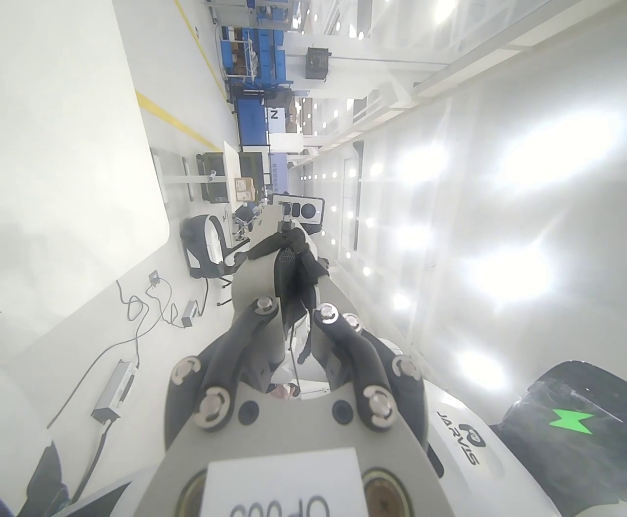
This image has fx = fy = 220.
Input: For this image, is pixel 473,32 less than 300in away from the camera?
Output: yep
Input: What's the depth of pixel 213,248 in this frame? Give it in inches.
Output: 94.7in
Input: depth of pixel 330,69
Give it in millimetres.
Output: 4811mm
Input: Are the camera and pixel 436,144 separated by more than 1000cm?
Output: nope
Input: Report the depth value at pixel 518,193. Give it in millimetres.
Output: 3287mm
